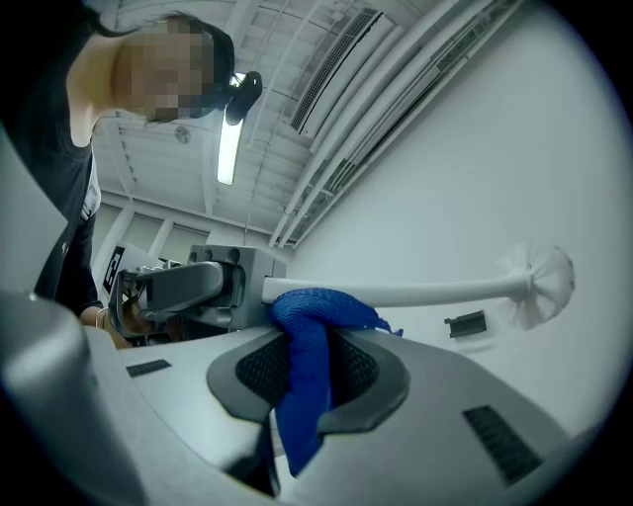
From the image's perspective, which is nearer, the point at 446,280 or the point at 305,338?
the point at 305,338

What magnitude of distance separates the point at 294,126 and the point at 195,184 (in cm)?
169.6

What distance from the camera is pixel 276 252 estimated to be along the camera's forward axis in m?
2.62

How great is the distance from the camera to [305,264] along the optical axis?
7.332ft

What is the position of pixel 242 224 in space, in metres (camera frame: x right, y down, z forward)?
(-1.200, -0.395, 2.358)

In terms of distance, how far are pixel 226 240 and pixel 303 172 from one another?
64.62 inches

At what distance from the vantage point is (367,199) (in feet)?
4.29

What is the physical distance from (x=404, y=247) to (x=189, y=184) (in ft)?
8.99

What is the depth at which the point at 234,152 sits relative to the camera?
3.958 ft

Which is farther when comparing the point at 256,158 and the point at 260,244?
the point at 260,244

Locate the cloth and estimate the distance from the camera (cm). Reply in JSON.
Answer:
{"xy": [305, 341], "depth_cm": 8.1}

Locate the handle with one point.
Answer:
(445,293)

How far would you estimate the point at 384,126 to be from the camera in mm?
1024

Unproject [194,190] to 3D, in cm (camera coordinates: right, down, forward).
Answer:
(-182.5, -88.7, 182.8)

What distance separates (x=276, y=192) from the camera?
203.5 centimetres

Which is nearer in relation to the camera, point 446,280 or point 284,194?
point 446,280

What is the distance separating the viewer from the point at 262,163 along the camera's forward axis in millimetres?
1607

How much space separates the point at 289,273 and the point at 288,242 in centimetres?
55.9

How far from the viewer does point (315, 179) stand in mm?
1707
